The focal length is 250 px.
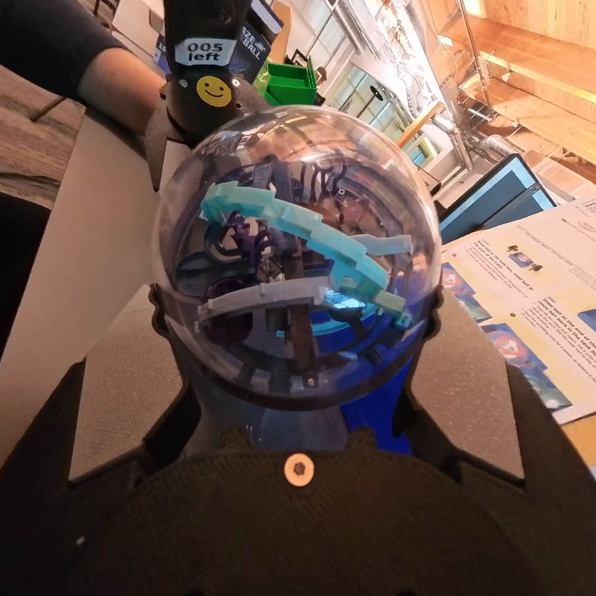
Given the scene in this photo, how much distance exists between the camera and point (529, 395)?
0.227 feet

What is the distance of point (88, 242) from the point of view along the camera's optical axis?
169mm

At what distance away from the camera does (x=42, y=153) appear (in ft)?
3.704

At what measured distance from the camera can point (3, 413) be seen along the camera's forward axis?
0.100m

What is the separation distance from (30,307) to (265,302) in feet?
0.420

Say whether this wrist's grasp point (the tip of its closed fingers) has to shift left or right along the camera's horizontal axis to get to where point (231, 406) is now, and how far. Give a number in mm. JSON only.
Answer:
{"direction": "left", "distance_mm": 44}

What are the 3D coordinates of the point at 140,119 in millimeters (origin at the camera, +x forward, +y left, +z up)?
(261, 165, 187)

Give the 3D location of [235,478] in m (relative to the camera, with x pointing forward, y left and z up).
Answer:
(0.048, 0.012, -0.035)

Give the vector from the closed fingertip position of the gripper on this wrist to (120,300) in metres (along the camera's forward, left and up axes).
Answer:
(0.007, 0.113, -0.016)

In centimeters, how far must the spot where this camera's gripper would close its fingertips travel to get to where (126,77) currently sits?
27.8

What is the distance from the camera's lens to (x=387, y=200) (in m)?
0.110

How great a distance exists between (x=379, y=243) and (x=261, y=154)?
0.215 ft

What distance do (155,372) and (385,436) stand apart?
0.182m

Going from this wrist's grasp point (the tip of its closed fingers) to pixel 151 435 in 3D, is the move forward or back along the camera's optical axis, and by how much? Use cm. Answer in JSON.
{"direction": "back", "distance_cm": 9.4}

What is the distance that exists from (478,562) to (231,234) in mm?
111

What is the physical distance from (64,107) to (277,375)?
2.162 m

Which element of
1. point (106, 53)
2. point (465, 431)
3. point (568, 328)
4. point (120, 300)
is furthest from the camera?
point (568, 328)

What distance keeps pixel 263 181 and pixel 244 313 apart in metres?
0.057

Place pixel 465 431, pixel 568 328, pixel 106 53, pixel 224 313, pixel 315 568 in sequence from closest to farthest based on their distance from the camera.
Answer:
pixel 315 568 < pixel 465 431 < pixel 224 313 < pixel 106 53 < pixel 568 328

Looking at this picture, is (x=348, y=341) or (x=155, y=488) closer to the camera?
(x=155, y=488)

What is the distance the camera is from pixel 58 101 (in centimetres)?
126.0

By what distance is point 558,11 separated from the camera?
3037 millimetres

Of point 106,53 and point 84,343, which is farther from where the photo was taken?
point 106,53

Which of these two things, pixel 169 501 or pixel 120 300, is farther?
pixel 120 300

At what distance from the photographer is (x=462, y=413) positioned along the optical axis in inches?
2.54

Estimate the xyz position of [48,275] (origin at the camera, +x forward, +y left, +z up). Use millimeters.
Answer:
(141, 141, 13)

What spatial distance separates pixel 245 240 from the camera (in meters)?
0.104
